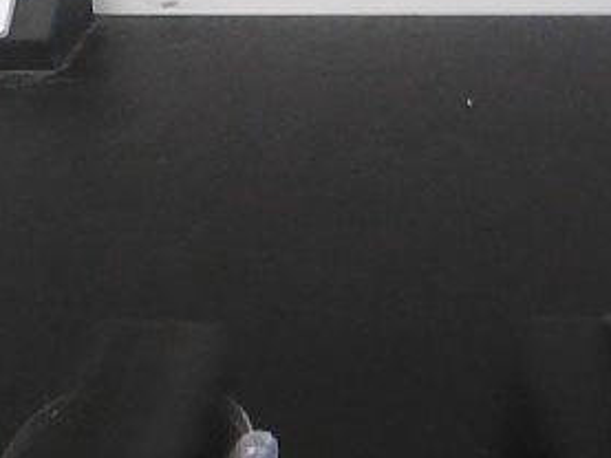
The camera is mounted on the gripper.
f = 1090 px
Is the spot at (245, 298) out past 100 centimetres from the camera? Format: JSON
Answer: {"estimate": false}
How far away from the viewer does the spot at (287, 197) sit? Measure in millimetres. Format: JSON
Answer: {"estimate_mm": 606}
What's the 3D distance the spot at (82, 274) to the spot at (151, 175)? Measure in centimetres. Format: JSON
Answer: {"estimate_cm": 9.2}
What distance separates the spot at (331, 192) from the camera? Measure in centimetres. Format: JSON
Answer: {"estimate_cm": 60.6}
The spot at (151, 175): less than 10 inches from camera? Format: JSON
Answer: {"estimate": false}
